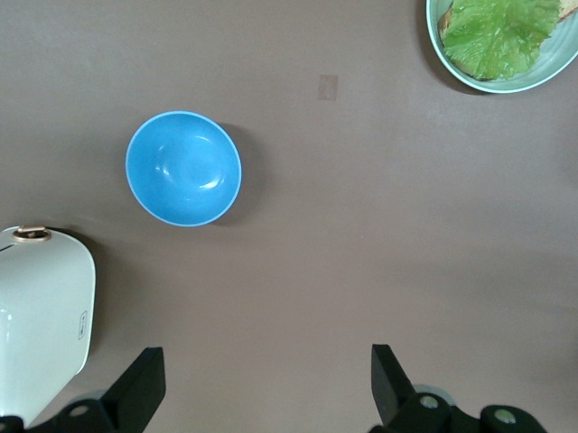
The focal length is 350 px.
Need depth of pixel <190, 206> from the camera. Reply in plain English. I'd estimate 445 millimetres.
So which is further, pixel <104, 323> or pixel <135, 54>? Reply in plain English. Pixel <104, 323> is the farther one.
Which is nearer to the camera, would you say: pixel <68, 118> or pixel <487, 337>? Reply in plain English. That would be pixel <68, 118>.
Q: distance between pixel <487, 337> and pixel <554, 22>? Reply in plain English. I get 419 millimetres.
